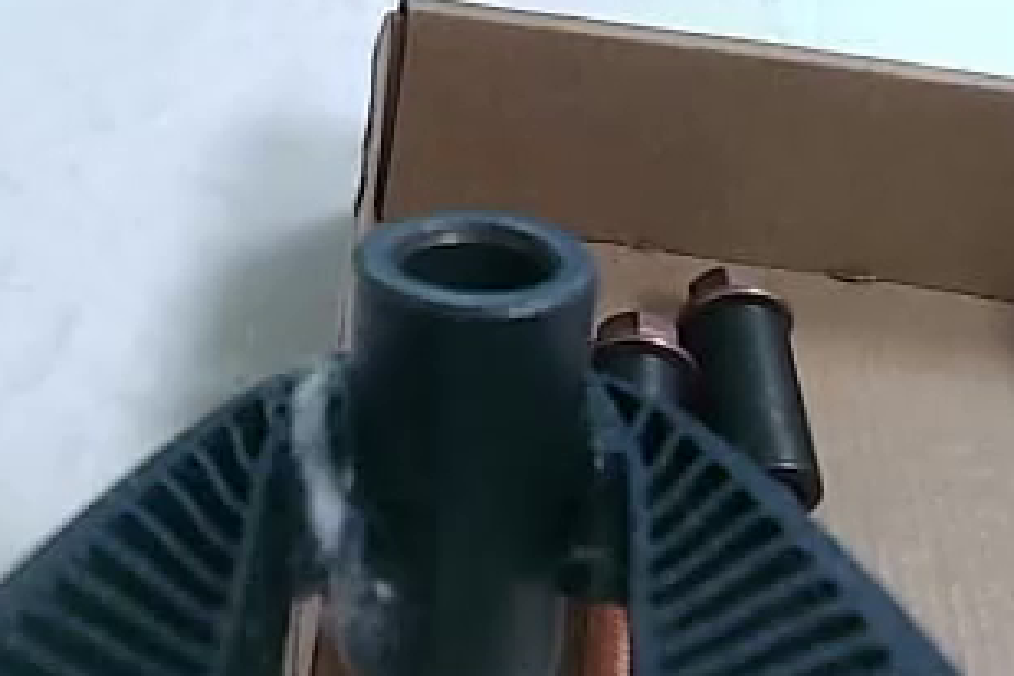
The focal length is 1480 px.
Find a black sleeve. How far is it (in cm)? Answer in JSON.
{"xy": [474, 428], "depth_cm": 11.4}
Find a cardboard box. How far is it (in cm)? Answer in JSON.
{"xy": [812, 169], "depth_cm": 28.1}
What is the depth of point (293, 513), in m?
0.12
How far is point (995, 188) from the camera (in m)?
0.28
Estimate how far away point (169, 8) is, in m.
0.33
